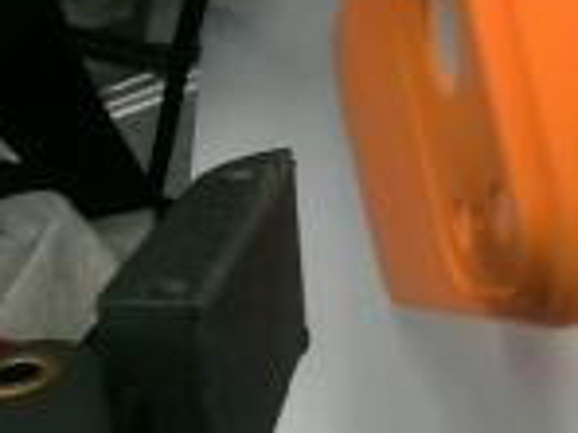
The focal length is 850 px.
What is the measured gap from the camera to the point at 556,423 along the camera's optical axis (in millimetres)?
225

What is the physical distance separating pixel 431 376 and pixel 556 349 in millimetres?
39

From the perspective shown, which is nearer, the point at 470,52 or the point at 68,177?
the point at 470,52

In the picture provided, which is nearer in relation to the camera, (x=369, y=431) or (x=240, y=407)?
(x=240, y=407)

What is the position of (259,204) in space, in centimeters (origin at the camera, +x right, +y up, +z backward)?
(-0.3, 0.1, -9.6)

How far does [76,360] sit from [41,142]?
42.9 cm

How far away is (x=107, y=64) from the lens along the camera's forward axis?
64.51 inches

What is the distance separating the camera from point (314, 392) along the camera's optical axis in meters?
0.27

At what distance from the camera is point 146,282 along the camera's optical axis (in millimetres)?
79

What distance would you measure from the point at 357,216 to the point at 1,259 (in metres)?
0.14

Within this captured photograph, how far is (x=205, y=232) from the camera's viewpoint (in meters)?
0.09

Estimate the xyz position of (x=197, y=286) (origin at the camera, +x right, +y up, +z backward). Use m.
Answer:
(-0.008, -0.006, -0.077)

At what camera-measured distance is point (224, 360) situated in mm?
79

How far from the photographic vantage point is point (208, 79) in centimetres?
38.6

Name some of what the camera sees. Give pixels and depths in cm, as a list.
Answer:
- case [501,95]: 9.0 cm

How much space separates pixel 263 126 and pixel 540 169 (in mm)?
268

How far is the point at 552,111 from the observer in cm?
8.7

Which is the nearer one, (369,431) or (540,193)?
(540,193)
